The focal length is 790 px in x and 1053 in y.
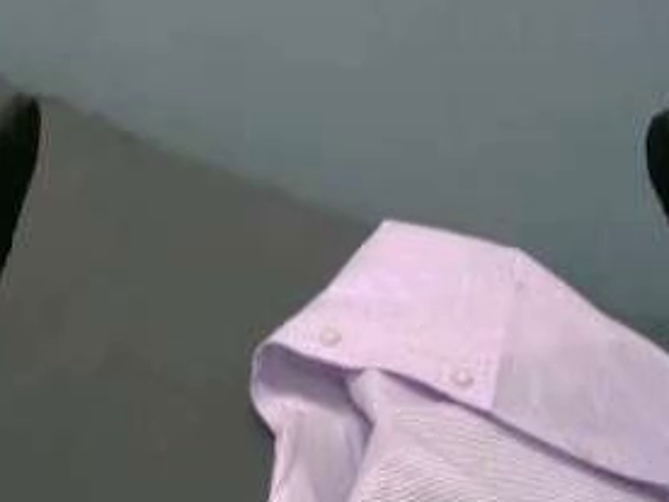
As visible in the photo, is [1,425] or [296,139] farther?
[296,139]

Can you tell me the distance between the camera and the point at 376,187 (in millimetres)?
781

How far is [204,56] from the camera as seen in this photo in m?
0.75

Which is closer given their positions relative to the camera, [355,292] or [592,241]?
[355,292]

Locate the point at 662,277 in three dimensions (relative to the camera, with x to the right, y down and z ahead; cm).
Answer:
(30.0, 1.6, 75.1)

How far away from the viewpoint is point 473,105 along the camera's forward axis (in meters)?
0.73

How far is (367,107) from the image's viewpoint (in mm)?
751

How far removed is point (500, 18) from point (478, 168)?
0.367 feet

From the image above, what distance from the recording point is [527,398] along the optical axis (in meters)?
0.44

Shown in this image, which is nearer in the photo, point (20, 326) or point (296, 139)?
point (20, 326)

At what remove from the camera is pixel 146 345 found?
0.51m

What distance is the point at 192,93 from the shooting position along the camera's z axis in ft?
2.53

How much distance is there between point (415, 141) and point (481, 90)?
0.07 metres

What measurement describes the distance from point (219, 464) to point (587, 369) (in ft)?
0.71

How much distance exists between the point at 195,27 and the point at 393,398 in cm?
42.4

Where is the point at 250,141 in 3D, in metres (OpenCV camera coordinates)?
(-0.085, -0.083, 0.784)

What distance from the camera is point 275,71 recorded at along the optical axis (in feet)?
2.46

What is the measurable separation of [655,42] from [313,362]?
40.2 cm

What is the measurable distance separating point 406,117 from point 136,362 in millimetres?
349

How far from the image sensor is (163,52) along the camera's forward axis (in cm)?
76.2

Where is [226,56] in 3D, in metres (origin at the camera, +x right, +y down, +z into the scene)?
(-0.105, -0.141, 0.750)
